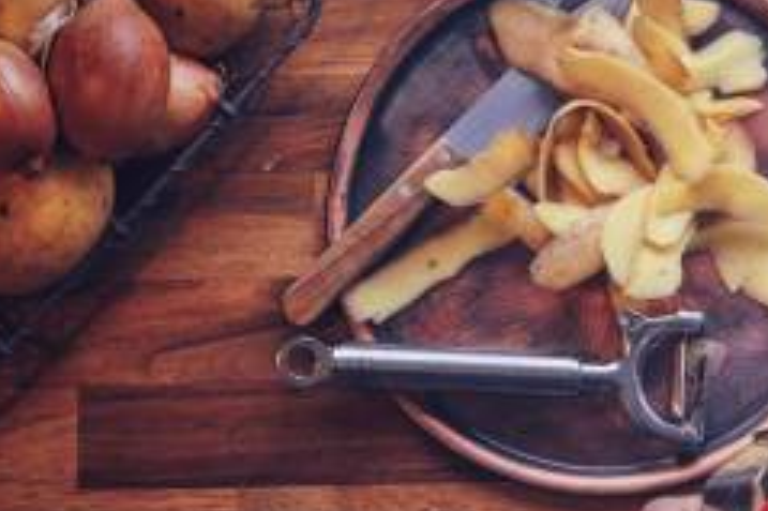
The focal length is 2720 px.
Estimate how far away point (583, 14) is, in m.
1.179
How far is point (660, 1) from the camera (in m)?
1.175
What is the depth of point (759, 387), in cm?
118.8
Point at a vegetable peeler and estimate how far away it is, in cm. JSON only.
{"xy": [528, 371], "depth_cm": 115.1}
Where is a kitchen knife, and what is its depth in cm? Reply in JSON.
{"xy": [409, 181], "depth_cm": 117.6}
